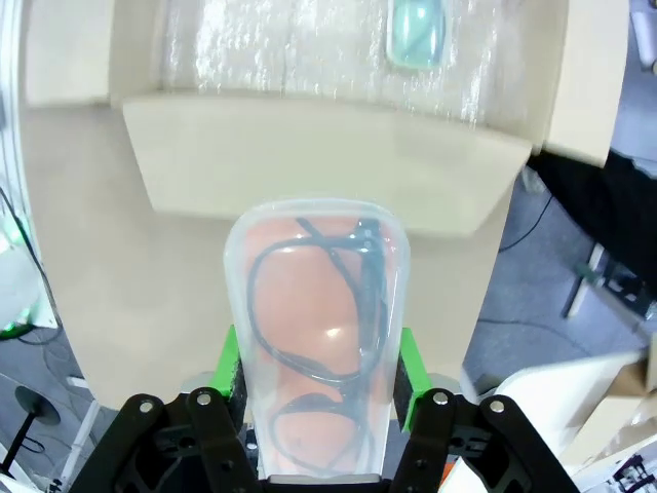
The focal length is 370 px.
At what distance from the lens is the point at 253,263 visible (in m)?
0.123

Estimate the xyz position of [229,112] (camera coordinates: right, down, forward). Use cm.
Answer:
(-7.4, -10.4, 25.5)

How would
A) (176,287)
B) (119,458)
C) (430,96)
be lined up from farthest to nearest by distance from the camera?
(176,287) > (430,96) > (119,458)

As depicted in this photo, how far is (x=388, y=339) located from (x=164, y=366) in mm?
459

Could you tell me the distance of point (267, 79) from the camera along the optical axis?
0.331 meters

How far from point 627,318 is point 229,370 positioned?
1.712 meters

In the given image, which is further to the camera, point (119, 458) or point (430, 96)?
point (430, 96)

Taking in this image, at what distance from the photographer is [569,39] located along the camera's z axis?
0.236 meters

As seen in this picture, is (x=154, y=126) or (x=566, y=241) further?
(x=566, y=241)

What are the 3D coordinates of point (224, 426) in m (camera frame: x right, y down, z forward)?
(-0.028, 0.047, 0.090)

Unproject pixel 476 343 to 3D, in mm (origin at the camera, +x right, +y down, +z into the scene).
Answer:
(701, 429, 1625)

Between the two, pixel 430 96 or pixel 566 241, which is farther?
pixel 566 241

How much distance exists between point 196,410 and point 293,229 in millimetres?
65

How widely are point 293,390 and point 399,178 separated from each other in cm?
22.8

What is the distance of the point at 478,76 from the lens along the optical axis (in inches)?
13.31

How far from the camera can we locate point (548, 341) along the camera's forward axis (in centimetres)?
167.8

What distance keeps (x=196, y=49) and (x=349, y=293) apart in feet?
1.012

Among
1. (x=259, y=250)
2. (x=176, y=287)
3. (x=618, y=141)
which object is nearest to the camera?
(x=259, y=250)

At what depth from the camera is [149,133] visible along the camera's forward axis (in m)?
0.263

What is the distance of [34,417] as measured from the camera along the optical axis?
176.4 cm

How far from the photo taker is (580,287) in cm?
149.8

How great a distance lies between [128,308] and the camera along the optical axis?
438 mm

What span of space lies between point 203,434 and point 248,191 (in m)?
0.266
